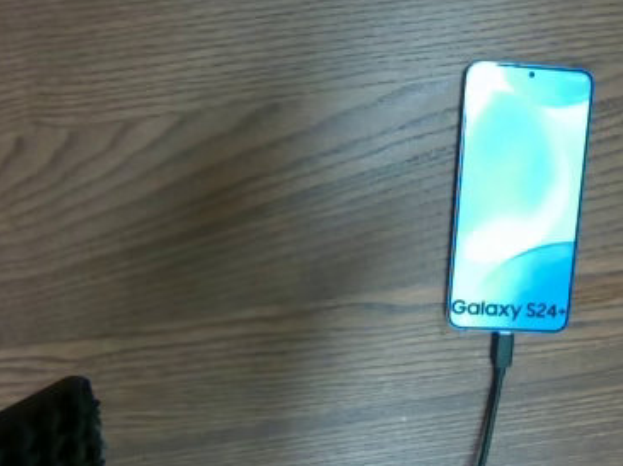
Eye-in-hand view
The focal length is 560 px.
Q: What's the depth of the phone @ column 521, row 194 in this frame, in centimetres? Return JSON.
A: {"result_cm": 32.6}
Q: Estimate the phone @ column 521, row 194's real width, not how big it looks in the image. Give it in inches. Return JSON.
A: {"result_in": 2.9}
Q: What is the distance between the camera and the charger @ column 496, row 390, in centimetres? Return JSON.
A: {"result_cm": 34.6}
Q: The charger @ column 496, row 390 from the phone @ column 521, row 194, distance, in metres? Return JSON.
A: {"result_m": 0.124}
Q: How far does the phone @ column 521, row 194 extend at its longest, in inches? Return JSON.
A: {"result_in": 6.2}
